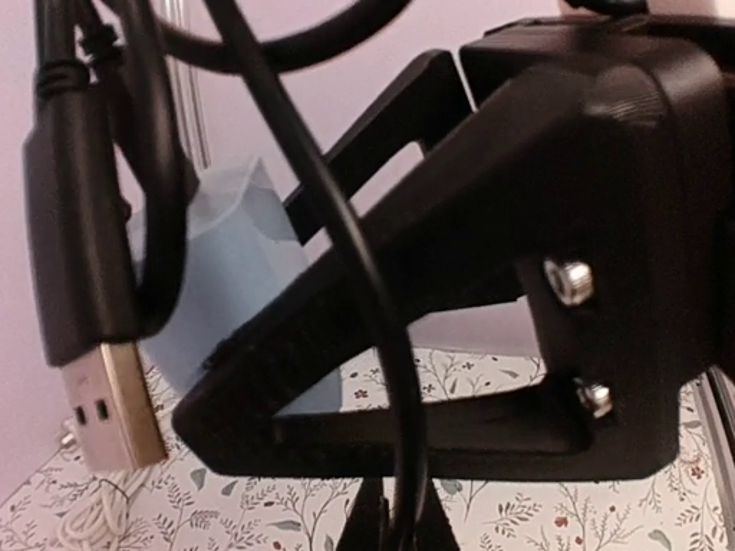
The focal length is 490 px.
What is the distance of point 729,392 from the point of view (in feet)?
1.487

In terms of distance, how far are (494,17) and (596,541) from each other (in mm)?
537

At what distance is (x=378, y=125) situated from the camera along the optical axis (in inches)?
4.11

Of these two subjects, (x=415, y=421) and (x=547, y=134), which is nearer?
(x=547, y=134)

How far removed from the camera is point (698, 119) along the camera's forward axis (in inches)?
1.57

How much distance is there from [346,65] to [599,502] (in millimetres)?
559

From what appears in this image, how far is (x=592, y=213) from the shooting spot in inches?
1.82

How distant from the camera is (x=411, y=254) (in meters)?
0.055

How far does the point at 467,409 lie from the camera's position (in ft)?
0.255

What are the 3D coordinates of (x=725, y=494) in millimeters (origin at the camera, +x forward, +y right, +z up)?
(341, 328, -212)

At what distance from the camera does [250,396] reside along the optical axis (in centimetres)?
6.8

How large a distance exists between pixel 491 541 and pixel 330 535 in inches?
5.42

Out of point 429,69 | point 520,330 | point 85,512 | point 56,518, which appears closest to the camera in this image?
point 429,69

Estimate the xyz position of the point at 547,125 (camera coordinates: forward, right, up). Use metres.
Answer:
(0.045, 0.018, 0.015)

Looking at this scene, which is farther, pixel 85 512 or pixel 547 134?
pixel 85 512

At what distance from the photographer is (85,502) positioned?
1.267 feet

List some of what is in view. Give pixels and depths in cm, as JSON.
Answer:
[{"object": "loose USB plug", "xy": [106, 395], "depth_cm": 5.4}]

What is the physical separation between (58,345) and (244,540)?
0.412m
